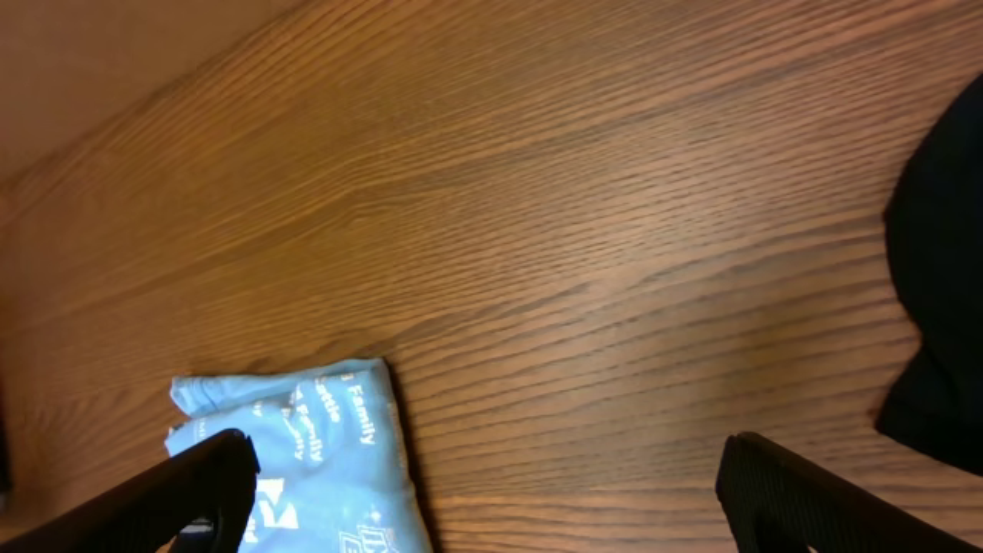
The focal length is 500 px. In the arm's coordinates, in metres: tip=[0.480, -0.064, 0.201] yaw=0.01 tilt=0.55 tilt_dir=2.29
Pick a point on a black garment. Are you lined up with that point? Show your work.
Black garment: pixel (930, 417)
Spot straight below the gripper: (623, 329)
Gap right in the picture ≈ 0.141 m
Gap up in the picture ≈ -0.032 m
Picture right, in the arm's axes = (cos(yaw), sin(yaw)) = (cos(0.01), sin(0.01)) = (1.000, 0.010)
Picture up, in the arm's axes = (-sin(yaw), cos(yaw)) = (-0.010, 1.000)
Move = gap right × picture right + gap up × picture up = 0.141 × (1.000, 0.010) + (-0.032) × (-0.010, 1.000) = (0.141, -0.031) m
Goal = tip + move = (0.480, -0.064) + (0.141, -0.031) = (0.621, -0.095) m
Length of the move = √(0.141² + (-0.031)²) = 0.144 m
Lined up (within 0.02 m)? 0.144 ≥ 0.02, so no
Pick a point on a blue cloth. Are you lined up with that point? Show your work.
Blue cloth: pixel (315, 415)
Spot straight below the gripper: (623, 329)
Gap right in the picture ≈ -0.199 m
Gap up in the picture ≈ -0.065 m
Picture right, in the arm's axes = (cos(yaw), sin(yaw)) = (cos(0.01), sin(0.01)) = (1.000, 0.010)
Picture up, in the arm's axes = (-sin(yaw), cos(yaw)) = (-0.010, 1.000)
Move = gap right × picture right + gap up × picture up = -0.199 × (1.000, 0.010) + (-0.065) × (-0.010, 1.000) = (-0.198, -0.067) m
Goal = tip + move = (0.480, -0.064) + (-0.198, -0.067) = (0.282, -0.131) m
Length of the move = √((-0.198)² + (-0.067)²) = 0.209 m
Lined up (within 0.02 m)? 0.209 ≥ 0.02, so no
